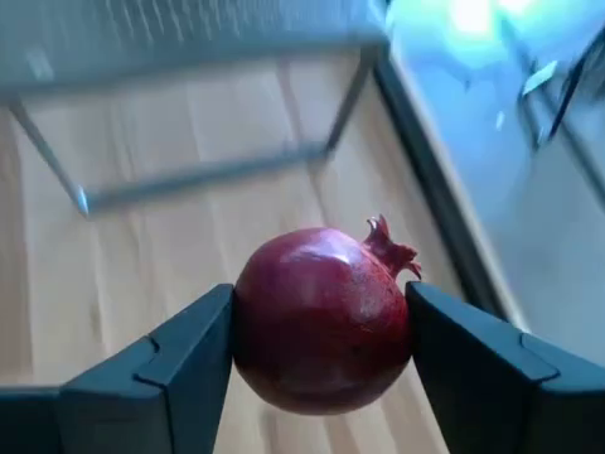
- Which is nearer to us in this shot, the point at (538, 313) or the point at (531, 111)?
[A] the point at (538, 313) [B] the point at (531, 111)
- A
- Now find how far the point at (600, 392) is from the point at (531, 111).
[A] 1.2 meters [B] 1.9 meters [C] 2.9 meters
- B
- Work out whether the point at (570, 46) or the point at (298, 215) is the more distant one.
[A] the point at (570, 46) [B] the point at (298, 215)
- A
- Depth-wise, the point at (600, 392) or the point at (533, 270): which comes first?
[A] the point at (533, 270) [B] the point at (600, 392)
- B
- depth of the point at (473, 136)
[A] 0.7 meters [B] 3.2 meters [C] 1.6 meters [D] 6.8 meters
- C
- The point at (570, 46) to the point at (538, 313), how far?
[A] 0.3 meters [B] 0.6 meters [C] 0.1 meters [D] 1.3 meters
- D
